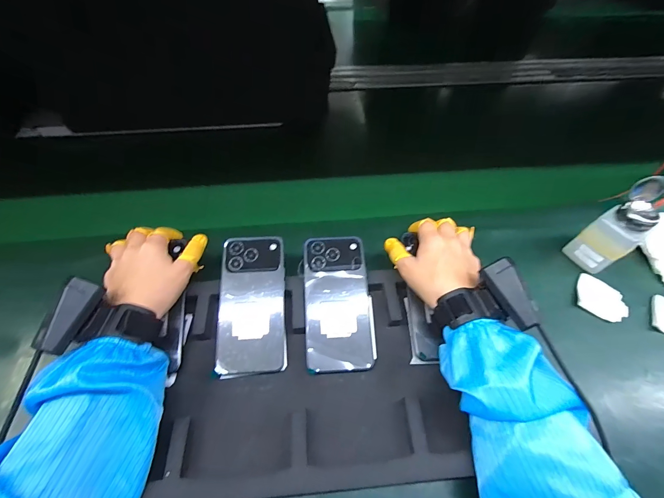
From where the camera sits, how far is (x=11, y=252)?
448 millimetres

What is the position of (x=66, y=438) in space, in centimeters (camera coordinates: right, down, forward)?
(-21.4, 15.3, 24.6)

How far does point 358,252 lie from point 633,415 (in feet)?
1.15

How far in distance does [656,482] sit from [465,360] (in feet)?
0.74

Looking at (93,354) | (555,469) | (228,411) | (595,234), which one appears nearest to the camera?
(555,469)

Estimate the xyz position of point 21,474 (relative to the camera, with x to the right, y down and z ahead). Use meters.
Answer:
(-0.230, 0.167, 0.227)

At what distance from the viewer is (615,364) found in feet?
1.22

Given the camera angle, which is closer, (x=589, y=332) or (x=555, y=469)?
(x=555, y=469)

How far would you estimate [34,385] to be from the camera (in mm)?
264

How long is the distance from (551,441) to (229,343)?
31.4 cm

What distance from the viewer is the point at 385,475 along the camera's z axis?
28.3 cm

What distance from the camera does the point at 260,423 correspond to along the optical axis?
31.7 centimetres

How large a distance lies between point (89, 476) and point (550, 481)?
0.37 metres

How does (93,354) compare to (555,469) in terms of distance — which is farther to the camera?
(93,354)

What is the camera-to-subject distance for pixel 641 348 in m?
0.38

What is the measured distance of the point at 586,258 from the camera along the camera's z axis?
42.6cm

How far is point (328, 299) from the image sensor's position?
372 millimetres

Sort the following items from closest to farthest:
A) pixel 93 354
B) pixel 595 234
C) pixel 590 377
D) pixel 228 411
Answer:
pixel 93 354 < pixel 228 411 < pixel 590 377 < pixel 595 234

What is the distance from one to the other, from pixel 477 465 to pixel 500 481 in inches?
0.86

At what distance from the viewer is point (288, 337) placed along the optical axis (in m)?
0.36

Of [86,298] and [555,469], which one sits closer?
[555,469]

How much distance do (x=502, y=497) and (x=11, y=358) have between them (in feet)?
1.78

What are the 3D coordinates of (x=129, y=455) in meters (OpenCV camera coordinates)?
(-0.176, 0.179, 0.266)
